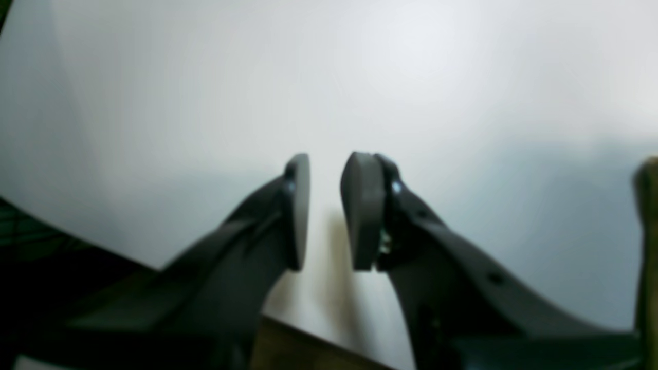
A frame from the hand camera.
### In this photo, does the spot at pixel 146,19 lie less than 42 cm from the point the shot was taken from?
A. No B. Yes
B

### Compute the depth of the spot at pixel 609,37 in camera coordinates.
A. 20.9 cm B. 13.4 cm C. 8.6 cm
B

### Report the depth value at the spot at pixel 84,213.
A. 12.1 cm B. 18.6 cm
B

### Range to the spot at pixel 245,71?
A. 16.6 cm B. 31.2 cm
A

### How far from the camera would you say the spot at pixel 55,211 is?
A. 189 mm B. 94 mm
A

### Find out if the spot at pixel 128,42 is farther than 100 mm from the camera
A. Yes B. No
A

